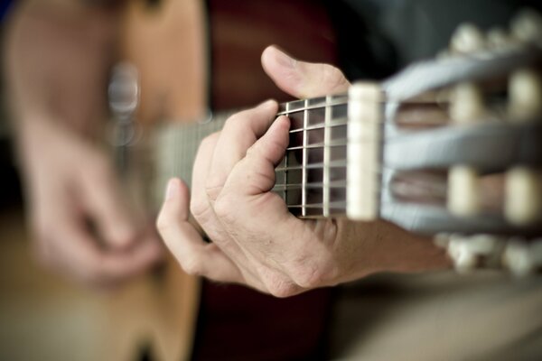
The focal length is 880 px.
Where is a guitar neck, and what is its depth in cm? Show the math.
Position in the image: (300, 161)
Edge pixels: (155, 148), (345, 157)
Span in pixels = sqrt((345 - 155)^2 + (157 - 148)^2) = 190 px
Physical span ≈ 9.0 cm
Depth = focal length * physical span / span in pixels = 880 * 9.0 / 190 = 41.7 cm
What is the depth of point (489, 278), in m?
0.609
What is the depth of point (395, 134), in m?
0.363
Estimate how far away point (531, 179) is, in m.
0.319
